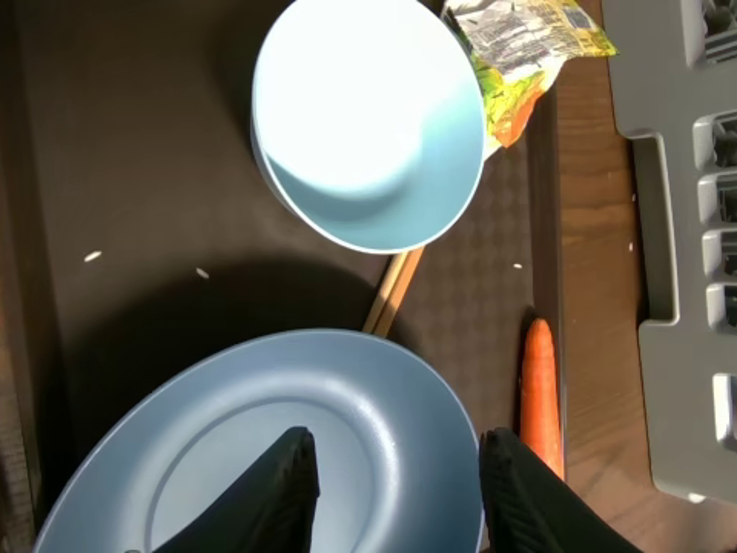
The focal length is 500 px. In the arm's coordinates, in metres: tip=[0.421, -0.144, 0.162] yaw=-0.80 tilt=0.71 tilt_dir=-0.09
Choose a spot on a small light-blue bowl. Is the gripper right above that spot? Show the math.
Small light-blue bowl: at (369, 117)
Going straight down, the gripper lands at: (230, 354)
Offset right in the picture ≈ 0.080 m
Offset up in the picture ≈ 0.116 m
Picture right, in the arm's axes = (cos(yaw), sin(yaw)) = (cos(-0.80), sin(-0.80)) = (0.697, -0.717)
Picture up, in the arm's axes = (-sin(yaw), cos(yaw)) = (0.717, 0.697)
Move = offset right × picture right + offset up × picture up = 0.080 × (0.697, -0.717) + 0.116 × (0.717, 0.697) = (0.139, 0.023) m
Goal = tip + move = (0.421, -0.144) + (0.139, 0.023) = (0.560, -0.121) m
Length of the move = √(0.139² + 0.023²) = 0.141 m
Lined up (within 0.02 m)? 0.141 ≥ 0.02, so no
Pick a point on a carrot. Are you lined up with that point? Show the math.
Carrot: at (539, 375)
Going straight down, the gripper lands at: (230, 354)
Offset right in the picture ≈ 0.206 m
Offset up in the picture ≈ -0.034 m
Picture right, in the arm's axes = (cos(yaw), sin(yaw)) = (cos(-0.80), sin(-0.80)) = (0.697, -0.717)
Picture up, in the arm's axes = (-sin(yaw), cos(yaw)) = (0.717, 0.697)
Move = offset right × picture right + offset up × picture up = 0.206 × (0.697, -0.717) + (-0.034) × (0.717, 0.697) = (0.119, -0.171) m
Goal = tip + move = (0.421, -0.144) + (0.119, -0.171) = (0.540, -0.315) m
Length of the move = √(0.119² + (-0.171)²) = 0.208 m
Lined up (within 0.02 m)? 0.208 ≥ 0.02, so no
